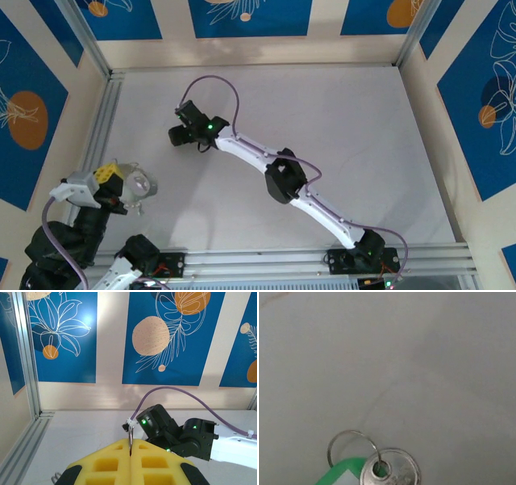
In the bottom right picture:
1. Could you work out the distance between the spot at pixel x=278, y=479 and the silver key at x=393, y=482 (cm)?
4.0 centimetres
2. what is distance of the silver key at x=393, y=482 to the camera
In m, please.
0.105 metres
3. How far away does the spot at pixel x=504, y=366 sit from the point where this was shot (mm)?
106 millimetres
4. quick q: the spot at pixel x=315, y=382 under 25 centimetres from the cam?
yes
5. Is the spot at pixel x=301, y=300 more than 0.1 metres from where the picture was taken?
yes
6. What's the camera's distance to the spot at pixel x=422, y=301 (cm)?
11.8 centimetres
